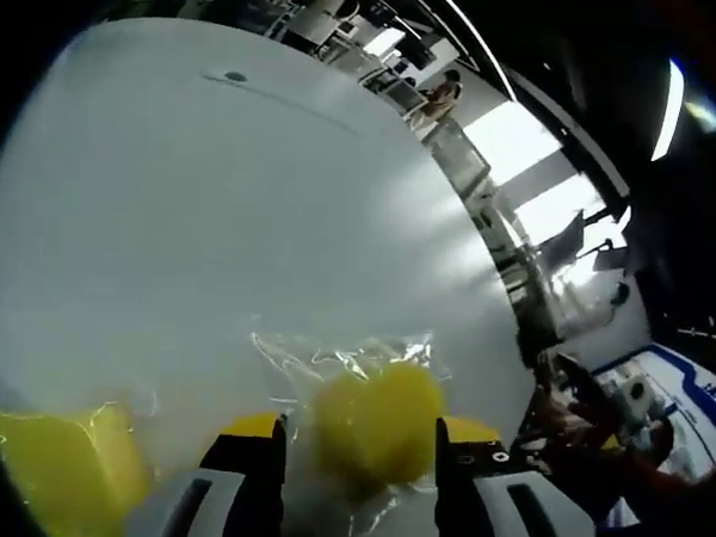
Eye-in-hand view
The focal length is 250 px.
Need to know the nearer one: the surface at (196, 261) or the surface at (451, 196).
the surface at (196, 261)
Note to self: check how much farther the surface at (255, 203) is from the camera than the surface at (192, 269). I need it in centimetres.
about 5.5 cm
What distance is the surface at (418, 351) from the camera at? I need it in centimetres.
about 21.9 cm
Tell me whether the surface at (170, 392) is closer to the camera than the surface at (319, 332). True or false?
true
